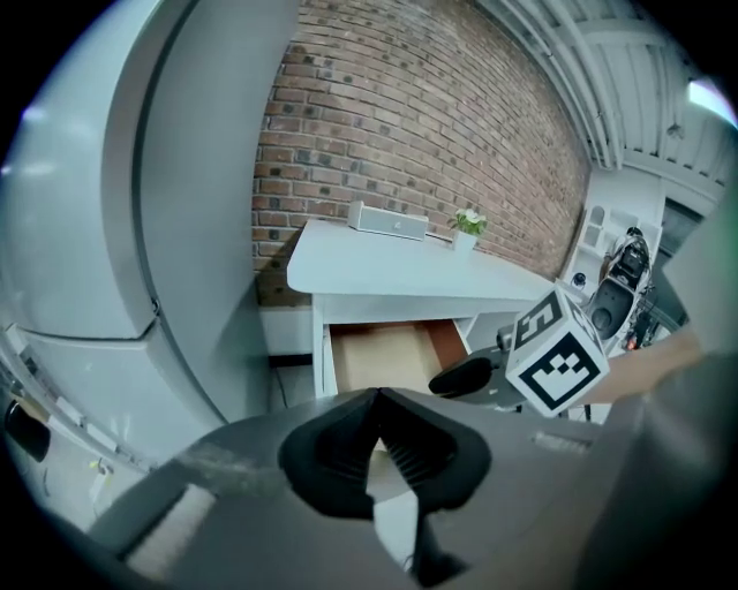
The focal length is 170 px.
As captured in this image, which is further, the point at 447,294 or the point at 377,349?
the point at 377,349

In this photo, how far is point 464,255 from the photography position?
0.524 metres

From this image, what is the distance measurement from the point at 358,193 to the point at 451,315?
57.6 cm

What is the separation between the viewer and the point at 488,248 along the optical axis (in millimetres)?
980

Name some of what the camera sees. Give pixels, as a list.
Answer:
- brick wall (427, 128)

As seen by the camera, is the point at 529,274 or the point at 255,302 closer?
the point at 255,302

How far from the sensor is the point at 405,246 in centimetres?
40.3

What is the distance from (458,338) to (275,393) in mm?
845

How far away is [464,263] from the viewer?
1.273 feet

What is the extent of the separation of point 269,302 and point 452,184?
1.013 meters

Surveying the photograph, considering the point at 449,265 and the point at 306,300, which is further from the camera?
the point at 306,300

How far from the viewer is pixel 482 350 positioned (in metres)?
0.207

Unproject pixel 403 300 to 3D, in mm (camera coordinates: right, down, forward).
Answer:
(42, 2, 244)

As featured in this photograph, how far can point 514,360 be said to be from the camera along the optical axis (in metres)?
0.111

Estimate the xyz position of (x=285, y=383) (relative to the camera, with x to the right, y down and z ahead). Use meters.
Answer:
(-0.447, 0.427, 0.776)

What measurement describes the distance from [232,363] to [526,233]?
1.809 metres

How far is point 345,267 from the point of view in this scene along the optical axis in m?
0.181

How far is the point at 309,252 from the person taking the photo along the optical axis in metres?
0.203
